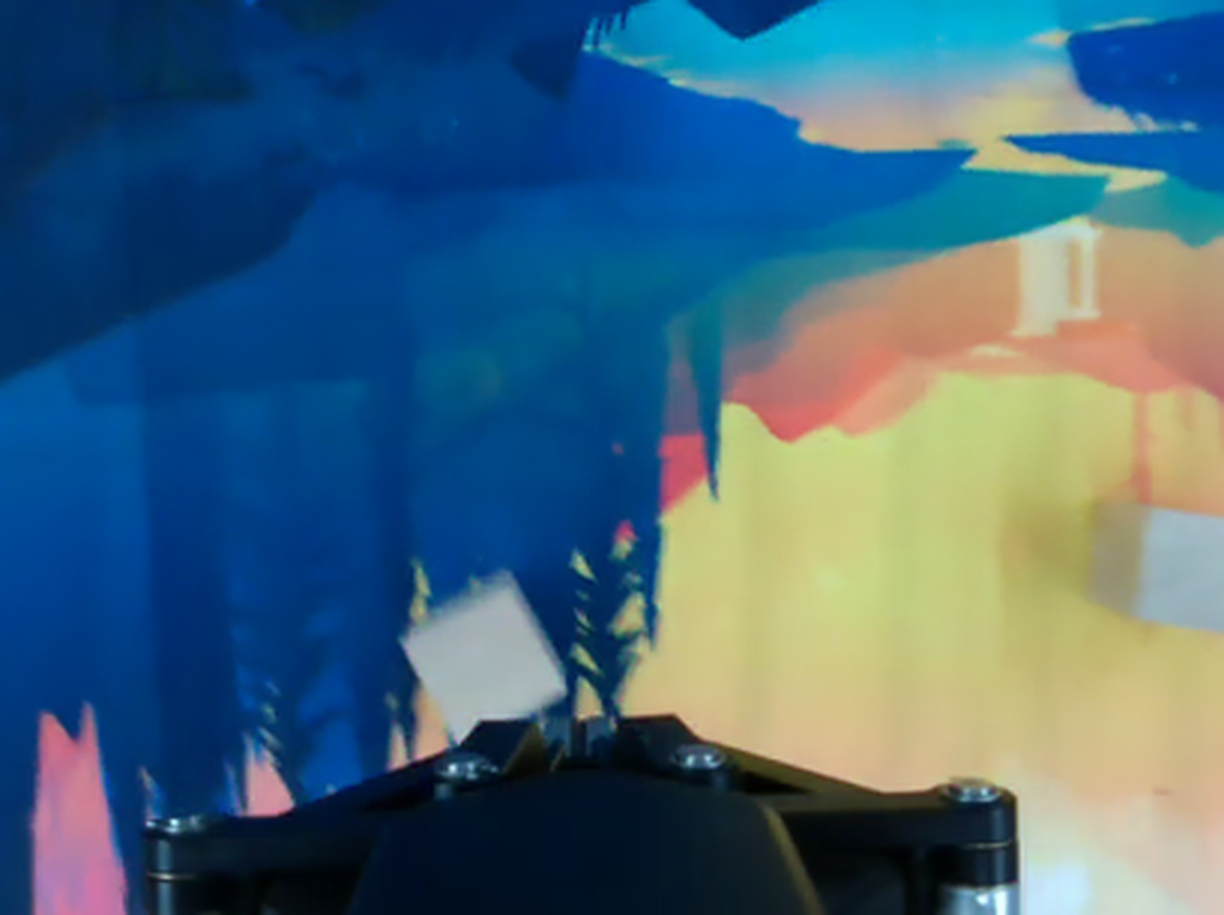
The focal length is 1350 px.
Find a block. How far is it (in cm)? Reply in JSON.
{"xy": [1171, 572], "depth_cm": 34.6}
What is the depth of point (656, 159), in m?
0.366
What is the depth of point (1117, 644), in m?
0.375
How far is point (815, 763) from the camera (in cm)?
37.0
